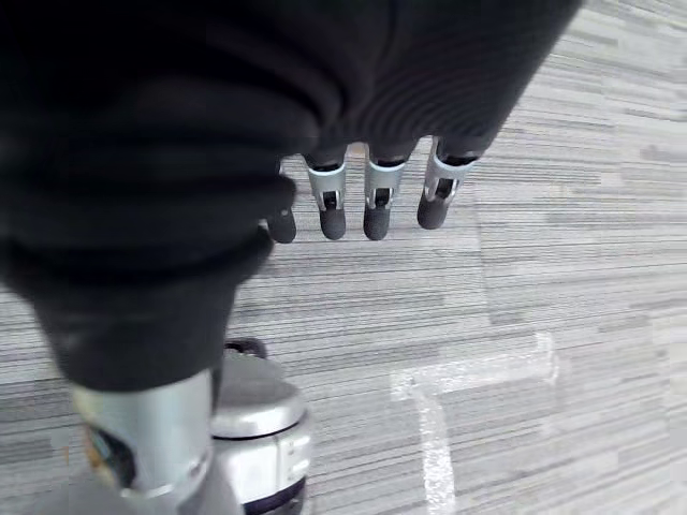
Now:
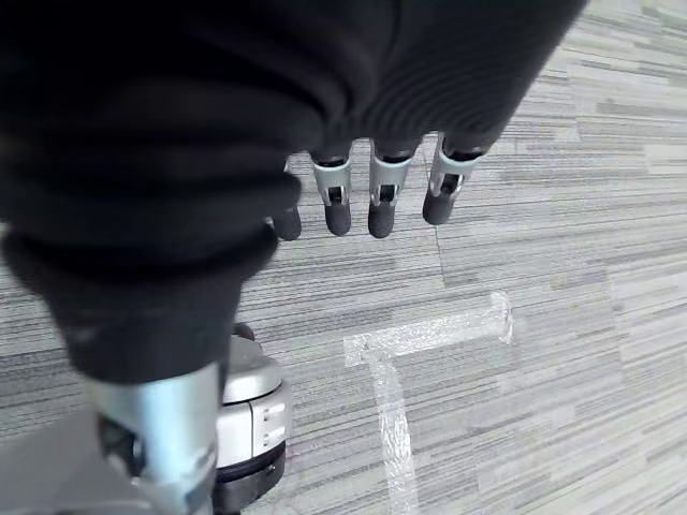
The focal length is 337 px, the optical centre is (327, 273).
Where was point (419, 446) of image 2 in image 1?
[461, 488]
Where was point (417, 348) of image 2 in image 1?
[462, 386]
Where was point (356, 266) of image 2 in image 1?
[406, 301]
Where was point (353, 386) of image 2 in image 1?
[399, 422]
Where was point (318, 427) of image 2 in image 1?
[363, 462]
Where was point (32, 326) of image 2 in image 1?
hidden
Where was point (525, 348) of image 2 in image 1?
[569, 391]
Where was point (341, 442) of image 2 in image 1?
[386, 478]
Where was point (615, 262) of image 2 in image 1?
[658, 307]
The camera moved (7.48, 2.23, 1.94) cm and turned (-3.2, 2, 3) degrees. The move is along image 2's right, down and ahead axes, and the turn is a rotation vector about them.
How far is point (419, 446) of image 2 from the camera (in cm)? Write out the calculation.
Match in image 1: (461, 488)
Lens distortion: small
Corrected for the turn = (461, 488) rotated by (3.2, -2, -3) degrees = (454, 453)
Disparity in x = 454 - 419 = 35 px
Pixels from centre = 454 - 327 = 127 px
Depth = (focal length * move right - pixels from centre * move ahead) / disparity = (337 * 7.48 - 127 * 1.94) / 35 = (2520.76 - 246.38) / 35 = 2274.38 / 35 = 65.0 cm
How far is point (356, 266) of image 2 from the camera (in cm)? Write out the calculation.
Match in image 1: (406, 301)
Lens distortion: small
Corrected for the turn = (406, 301) rotated by (3.2, -2, -3) degrees = (394, 278)
Disparity in x = 394 - 356 = 38 px
Pixels from centre = 394 - 327 = 67 px
Depth = (focal length * move right - pixels from centre * move ahead) / disparity = (337 * 7.48 - 67 * 1.94) / 38 = (2520.76 - 129.98) / 38 = 2390.78 / 38 = 62.9 cm
